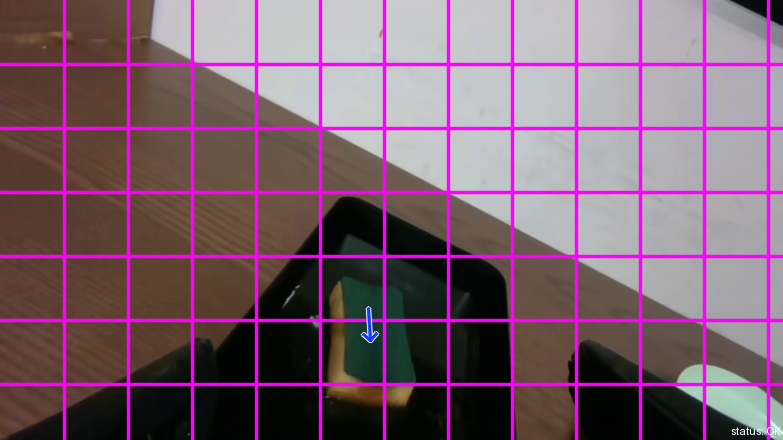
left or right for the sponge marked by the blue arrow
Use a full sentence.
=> Horizontally, the sponge marked by the blue arrow is offset from the gripper to the left.
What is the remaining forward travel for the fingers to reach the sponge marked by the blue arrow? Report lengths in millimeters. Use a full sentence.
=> The approach-axis offset between the TCP and the sponge marked by the blue arrow is 135 millimetres.
